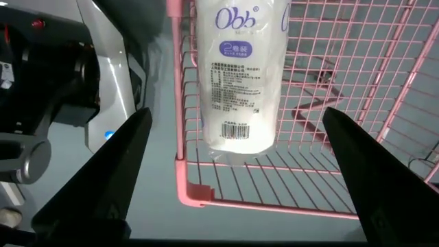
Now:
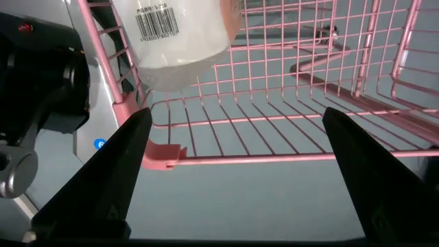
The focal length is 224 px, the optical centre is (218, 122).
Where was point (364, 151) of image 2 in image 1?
on the gripper
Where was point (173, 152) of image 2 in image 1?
[205, 193]
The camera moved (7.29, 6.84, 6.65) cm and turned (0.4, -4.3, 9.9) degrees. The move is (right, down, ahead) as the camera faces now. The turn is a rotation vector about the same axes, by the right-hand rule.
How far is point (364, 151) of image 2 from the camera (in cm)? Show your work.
In image 1: it moves with the camera, so can't triangulate
Depth ≈ 9.1 cm
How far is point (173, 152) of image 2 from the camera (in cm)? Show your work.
In image 1: (205, 193)
Lens distortion: small
Without the rotation = (205, 193) rotated by (-0.4, 4.3, -9.9) degrees = (234, 194)
Parallax in x = 234 - 173 = 61 px
Pixels from centre = 234 - 218 = 16 px
Depth = (focal length · move right - pixels from centre · move ahead) / parallax = (224 · 7.29 - 16 · 6.65) / 61 = (1632.96 - 106.4) / 61 = 1526.56 / 61 = 25.0 cm
